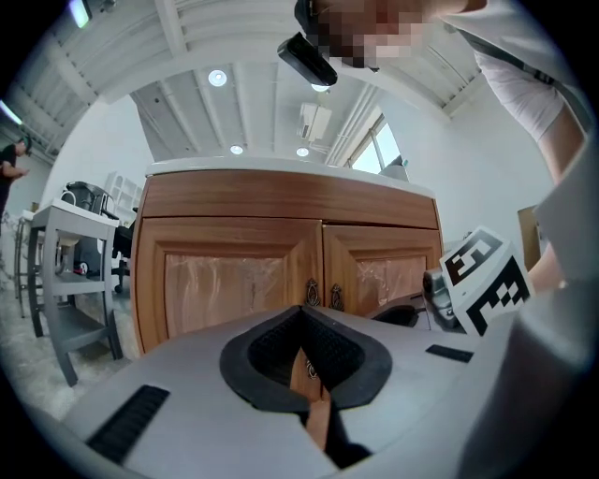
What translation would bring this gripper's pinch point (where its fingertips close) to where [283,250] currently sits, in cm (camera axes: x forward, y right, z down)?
(8.0, -3.0, -3.6)

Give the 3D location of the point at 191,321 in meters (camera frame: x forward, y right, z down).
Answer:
(0.157, -0.156, 0.122)

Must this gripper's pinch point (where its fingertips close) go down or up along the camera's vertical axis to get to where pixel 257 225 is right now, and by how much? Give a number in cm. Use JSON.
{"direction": "up", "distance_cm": 6.9}

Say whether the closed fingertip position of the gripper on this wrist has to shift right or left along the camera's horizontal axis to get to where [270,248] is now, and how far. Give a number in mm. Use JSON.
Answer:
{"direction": "left", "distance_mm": 46}

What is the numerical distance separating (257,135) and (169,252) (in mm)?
8117

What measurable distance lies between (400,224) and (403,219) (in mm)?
16

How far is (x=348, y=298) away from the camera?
0.194m

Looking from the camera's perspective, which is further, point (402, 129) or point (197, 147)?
point (197, 147)

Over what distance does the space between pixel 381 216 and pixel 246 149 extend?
29.090 ft

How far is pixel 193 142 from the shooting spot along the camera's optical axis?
5529 millimetres

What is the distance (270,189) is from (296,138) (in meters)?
7.887

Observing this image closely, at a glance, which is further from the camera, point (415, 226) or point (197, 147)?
point (197, 147)

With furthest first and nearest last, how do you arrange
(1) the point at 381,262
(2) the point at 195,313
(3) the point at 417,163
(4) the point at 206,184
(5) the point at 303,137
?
(5) the point at 303,137
(3) the point at 417,163
(1) the point at 381,262
(4) the point at 206,184
(2) the point at 195,313

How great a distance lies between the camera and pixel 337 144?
537.6 cm

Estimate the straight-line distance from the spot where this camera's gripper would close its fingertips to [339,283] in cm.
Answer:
9.9

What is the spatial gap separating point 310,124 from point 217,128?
176.97 inches

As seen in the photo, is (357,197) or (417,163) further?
(417,163)

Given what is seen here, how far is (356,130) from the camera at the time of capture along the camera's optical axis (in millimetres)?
4374

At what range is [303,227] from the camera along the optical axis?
0.198 meters

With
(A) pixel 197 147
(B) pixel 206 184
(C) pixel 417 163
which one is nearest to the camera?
(B) pixel 206 184

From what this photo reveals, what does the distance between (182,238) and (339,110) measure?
6.645m

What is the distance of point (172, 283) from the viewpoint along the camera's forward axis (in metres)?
0.161

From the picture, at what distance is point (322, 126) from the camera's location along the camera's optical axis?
4.803 m

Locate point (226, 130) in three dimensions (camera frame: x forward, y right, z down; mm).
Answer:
(5592, -3611, -5355)

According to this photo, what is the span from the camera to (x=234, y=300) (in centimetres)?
17.2

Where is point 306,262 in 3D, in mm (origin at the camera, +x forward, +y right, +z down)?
(189, 10, 34)

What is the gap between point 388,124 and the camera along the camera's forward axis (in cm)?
283.3
